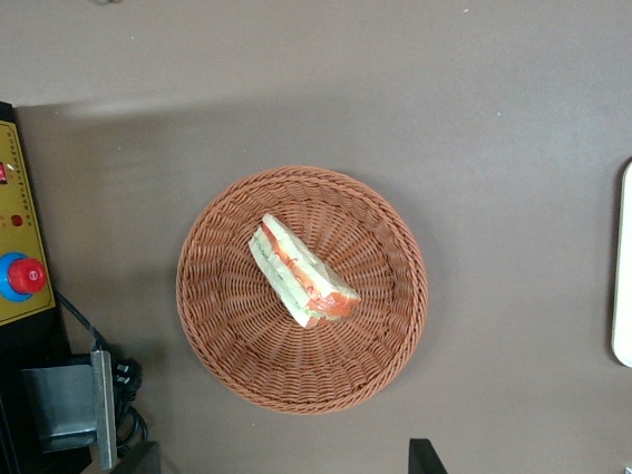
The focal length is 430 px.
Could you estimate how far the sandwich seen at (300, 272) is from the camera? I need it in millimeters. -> about 453 mm
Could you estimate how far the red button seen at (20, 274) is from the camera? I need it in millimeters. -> about 500 mm
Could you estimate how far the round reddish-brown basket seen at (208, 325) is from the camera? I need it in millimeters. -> about 528 mm
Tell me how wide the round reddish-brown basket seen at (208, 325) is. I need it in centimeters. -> about 29.3 cm
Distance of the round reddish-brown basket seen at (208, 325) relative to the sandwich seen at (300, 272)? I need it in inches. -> about 6.1 in
